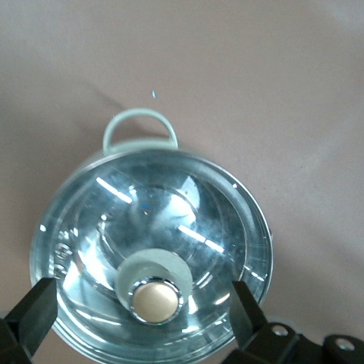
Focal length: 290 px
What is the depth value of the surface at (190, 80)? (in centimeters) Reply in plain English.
The surface at (190, 80) sits 39.4 centimeters from the camera.

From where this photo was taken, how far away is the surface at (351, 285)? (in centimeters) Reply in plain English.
Relative to the camera, the surface at (351, 285) sits at a depth of 48.9 centimeters.

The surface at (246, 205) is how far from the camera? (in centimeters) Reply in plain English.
The camera sees the surface at (246, 205) at a depth of 29.7 centimeters.

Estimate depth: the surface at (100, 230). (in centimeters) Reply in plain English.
The distance from the camera to the surface at (100, 230) comes out to 33.3 centimeters.

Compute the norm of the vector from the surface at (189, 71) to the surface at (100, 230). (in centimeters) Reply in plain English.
The surface at (189, 71) and the surface at (100, 230) are 23.4 centimeters apart.

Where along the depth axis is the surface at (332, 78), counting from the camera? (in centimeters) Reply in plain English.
The camera sees the surface at (332, 78) at a depth of 42.1 centimeters.

